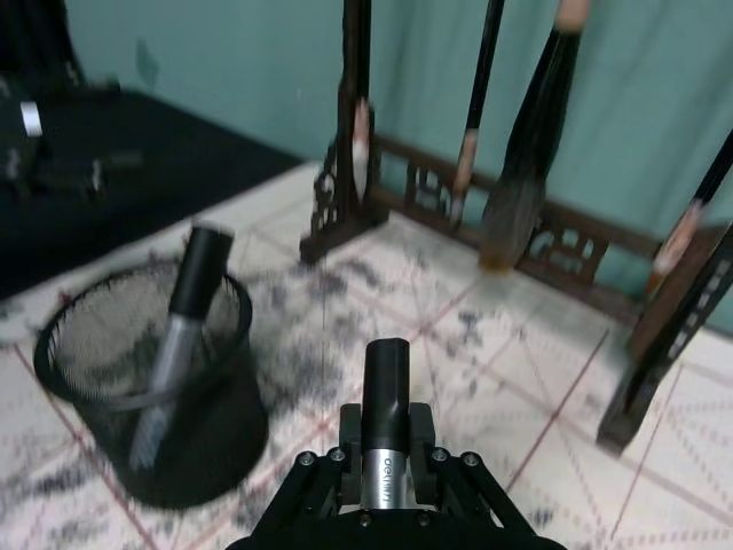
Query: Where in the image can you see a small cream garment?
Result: not visible
Query: Depth order question: does point [549, 526] come after the marker seen at [386, 395] going away from the camera?
Result: yes
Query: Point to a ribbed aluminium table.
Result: not in view
Query: Give an estimate of the distance between point [239, 219] and point [714, 107]. No need to be exact. Spell it out.
Result: three hundred eighty millimetres
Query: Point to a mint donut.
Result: can't see any mint donut
Query: distance point [281, 505] and point [249, 323]
No need to be exact. Spell it out.
Result: ninety-one millimetres
